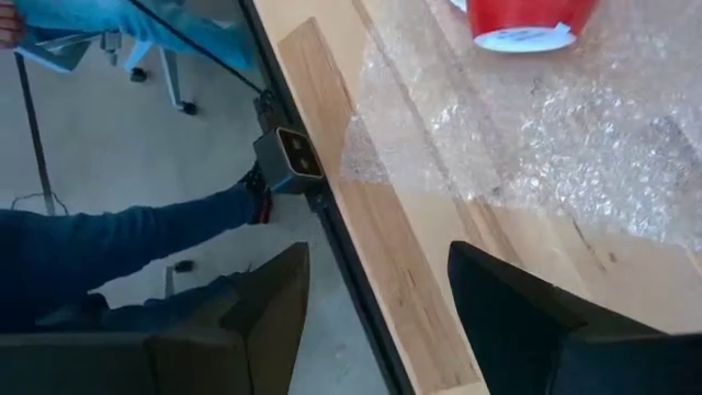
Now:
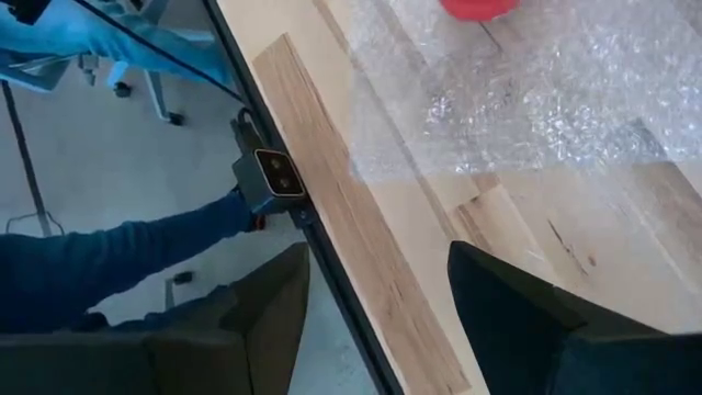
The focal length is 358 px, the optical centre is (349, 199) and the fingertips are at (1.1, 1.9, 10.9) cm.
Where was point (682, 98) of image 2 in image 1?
out of view
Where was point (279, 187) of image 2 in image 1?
[299, 166]
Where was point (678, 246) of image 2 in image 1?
out of view
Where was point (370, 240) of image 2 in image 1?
[385, 227]
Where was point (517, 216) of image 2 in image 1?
[537, 208]
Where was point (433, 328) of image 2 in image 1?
[444, 318]
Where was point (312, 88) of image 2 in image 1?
[336, 72]
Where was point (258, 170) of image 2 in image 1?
[279, 148]
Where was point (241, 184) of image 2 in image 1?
[260, 164]
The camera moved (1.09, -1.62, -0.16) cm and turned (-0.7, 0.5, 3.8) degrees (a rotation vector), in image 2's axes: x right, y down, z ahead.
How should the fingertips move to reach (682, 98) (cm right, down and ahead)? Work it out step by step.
In image 1: out of view, so can't triangulate
Estimated depth ≈ 20.7 cm
Right of the camera ≈ 19.5 cm
Down from the camera ≈ -5.9 cm
Offset = (right, down, depth) - fingertips = (19.5, -5.9, 20.7) - (1.1, 1.9, 10.9) = (18.4, -7.8, 9.8) cm
Is that point where the fingertips would close? no
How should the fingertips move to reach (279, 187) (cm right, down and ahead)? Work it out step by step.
In image 1: (299, 166)
Lens distortion: small
Without the rotation = (299, 166) rotated by (0.7, -0.5, -3.8) degrees = (294, 165)
Parallax in y = 165 - 187 = -22 px
Pixels from centre = 165 - 199 = -34 px
Depth = (focal length * move down - pixels from centre * move ahead) / parallax = (358 * (-1.62) - (-34) * (-0.16)) / (-22) = (-579.96 - 5.44) / (-22) = -585.4 / (-22) = 26.6 cm
Right of the camera = (x - centre x) * depth / focal length = (279 - 349) * 26.6 / 358 = -5.2 cm
Down from the camera = (y - centre y) * depth / focal length = (187 - 199) * 26.6 / 358 = -0.9 cm
Offset = (right, down, depth) - fingertips = (-5.2, -0.9, 26.6) - (1.1, 1.9, 10.9) = (-6.3, -2.8, 15.7) cm
Is that point where the fingertips would close? no
